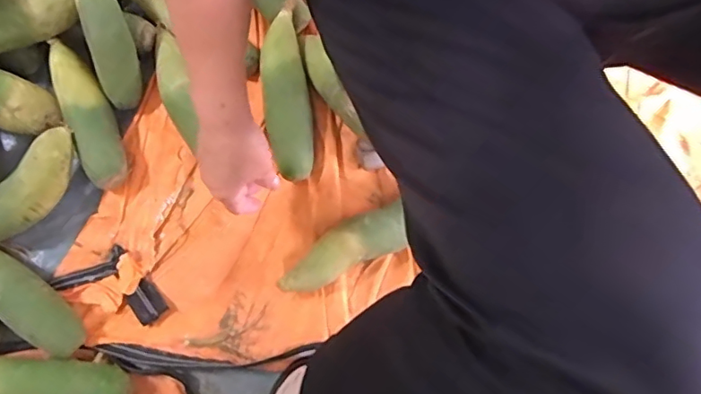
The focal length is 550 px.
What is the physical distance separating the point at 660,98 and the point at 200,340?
634mm

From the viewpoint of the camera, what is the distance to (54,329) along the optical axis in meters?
0.559

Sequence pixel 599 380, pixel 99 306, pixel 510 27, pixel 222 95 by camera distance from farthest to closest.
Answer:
pixel 99 306
pixel 222 95
pixel 510 27
pixel 599 380

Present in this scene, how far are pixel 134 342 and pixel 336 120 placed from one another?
1.180ft

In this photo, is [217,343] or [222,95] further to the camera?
[217,343]

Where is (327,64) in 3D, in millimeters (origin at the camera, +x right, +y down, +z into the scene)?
(-32, -163, 674)

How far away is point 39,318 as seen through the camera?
0.555m

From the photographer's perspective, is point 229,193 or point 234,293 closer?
point 229,193

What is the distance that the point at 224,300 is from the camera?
63.5 cm

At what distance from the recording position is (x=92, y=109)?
0.612 meters

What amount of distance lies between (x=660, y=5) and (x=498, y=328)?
0.721 feet

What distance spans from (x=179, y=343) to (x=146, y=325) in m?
0.044

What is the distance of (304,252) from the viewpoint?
649 millimetres

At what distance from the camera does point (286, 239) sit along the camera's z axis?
65.4 centimetres

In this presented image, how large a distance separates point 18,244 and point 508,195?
0.587 metres

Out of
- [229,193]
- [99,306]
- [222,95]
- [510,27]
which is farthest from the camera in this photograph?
[99,306]

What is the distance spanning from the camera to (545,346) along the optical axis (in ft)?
0.812

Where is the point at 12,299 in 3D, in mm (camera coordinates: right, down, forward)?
(-367, 112, 547)

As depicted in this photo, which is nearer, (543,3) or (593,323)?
(593,323)

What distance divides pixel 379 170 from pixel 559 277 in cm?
43.4

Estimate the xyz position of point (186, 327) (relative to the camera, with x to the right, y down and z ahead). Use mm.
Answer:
(-193, 151, 620)

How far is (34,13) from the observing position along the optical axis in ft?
1.910

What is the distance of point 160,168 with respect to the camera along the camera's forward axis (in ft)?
2.153
